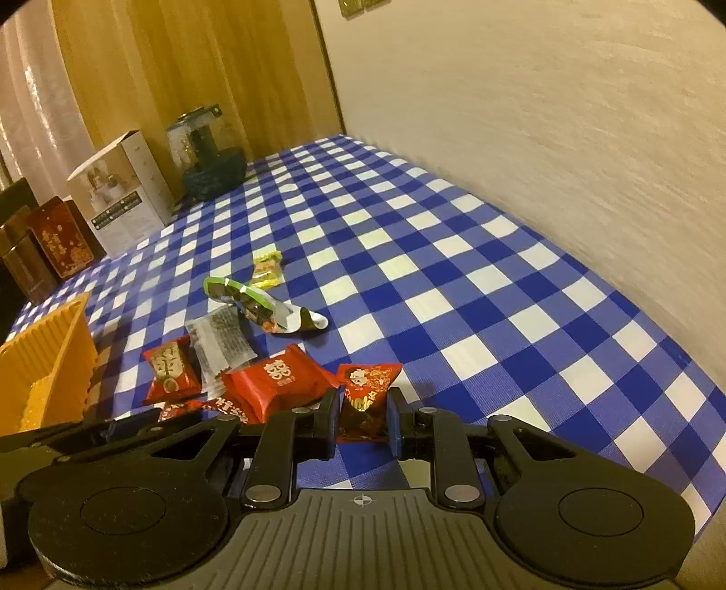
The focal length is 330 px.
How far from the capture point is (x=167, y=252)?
1.440 feet

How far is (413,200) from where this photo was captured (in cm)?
37.5

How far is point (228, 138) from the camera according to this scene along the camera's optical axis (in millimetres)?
502

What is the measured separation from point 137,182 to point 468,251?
1.707 feet

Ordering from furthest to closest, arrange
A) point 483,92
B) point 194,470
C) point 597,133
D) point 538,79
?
point 483,92, point 538,79, point 597,133, point 194,470

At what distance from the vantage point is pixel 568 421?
15.9 centimetres

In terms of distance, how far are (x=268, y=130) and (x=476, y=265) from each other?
0.558 meters

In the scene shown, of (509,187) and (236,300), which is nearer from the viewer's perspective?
(236,300)

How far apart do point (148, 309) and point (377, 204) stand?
299mm

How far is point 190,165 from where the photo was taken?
1.627ft

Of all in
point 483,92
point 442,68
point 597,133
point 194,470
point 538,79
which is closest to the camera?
point 194,470

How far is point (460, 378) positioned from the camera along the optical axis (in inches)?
7.86

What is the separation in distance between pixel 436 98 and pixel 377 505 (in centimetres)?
40.8

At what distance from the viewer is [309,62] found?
545 mm

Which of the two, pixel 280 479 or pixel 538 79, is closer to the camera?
pixel 280 479

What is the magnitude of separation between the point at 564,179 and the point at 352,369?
0.230 meters

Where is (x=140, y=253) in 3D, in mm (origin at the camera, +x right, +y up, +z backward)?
(-366, 101, -470)

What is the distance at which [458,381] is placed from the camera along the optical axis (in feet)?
0.652

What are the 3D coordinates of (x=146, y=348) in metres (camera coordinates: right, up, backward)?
(-0.216, -0.034, -0.290)

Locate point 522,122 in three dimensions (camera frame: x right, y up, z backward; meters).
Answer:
(0.140, 0.167, -0.239)

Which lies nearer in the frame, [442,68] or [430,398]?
[430,398]

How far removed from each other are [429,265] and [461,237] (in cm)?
5.0

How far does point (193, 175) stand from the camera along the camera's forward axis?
1.661 feet
